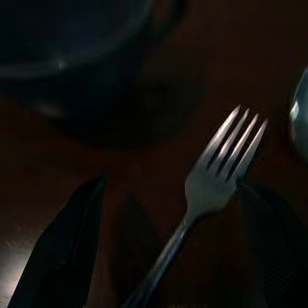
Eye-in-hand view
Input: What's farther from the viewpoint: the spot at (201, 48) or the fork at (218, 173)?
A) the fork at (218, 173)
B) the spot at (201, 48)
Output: B) the spot at (201, 48)
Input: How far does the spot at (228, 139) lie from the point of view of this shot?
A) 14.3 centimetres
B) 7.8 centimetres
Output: A) 14.3 centimetres
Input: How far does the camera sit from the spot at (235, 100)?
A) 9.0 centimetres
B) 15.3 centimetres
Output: B) 15.3 centimetres
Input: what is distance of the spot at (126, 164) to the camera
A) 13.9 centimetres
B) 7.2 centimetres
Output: A) 13.9 centimetres
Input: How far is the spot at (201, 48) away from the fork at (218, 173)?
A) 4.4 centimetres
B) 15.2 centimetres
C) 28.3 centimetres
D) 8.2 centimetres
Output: D) 8.2 centimetres
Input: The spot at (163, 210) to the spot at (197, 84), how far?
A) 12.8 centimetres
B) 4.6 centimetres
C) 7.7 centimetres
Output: C) 7.7 centimetres
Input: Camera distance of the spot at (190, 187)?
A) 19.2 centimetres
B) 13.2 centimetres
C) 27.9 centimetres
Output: B) 13.2 centimetres
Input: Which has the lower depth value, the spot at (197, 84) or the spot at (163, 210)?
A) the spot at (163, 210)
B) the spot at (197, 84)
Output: A) the spot at (163, 210)
